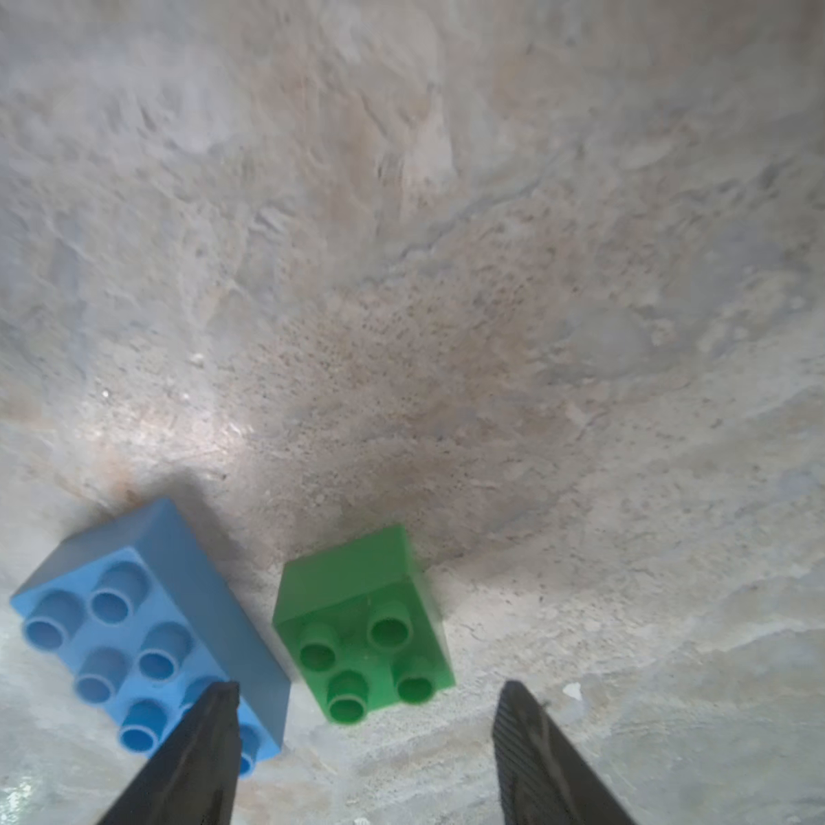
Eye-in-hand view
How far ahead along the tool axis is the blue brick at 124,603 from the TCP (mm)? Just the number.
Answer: 9
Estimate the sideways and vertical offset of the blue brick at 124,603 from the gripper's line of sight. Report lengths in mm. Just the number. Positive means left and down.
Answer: [51, -16]
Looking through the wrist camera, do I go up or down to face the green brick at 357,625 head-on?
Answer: up
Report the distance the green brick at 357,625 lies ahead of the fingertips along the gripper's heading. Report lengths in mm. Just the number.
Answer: 7
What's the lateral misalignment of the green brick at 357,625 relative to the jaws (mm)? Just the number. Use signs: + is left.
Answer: 2
